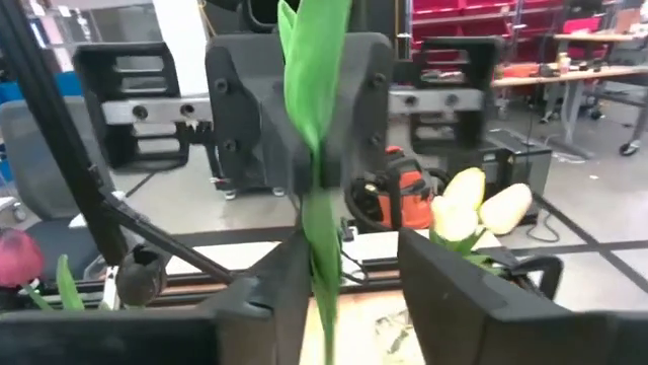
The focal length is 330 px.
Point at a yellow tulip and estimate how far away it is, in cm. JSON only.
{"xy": [464, 189], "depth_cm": 30.3}
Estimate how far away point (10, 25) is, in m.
0.42
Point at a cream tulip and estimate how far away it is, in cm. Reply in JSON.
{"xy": [502, 211], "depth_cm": 27.9}
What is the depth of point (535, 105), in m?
4.28
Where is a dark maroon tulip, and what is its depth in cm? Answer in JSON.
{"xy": [21, 254], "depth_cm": 26.7}
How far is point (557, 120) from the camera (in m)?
3.84
